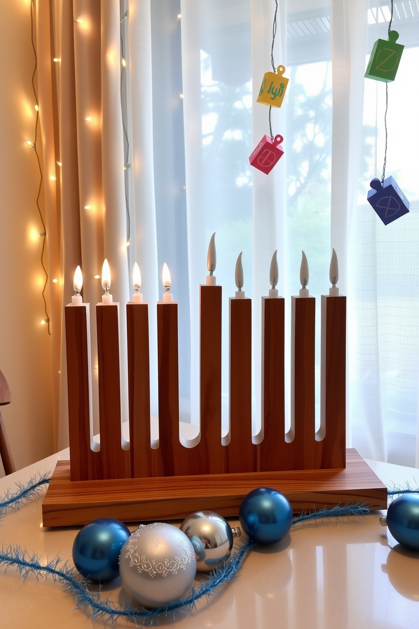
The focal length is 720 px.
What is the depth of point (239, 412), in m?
0.886
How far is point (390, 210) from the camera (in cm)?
100.4
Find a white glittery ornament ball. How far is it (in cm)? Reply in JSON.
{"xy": [157, 564], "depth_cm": 66.8}
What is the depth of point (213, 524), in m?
0.736
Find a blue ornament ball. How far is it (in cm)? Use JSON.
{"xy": [100, 549], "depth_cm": 71.2}
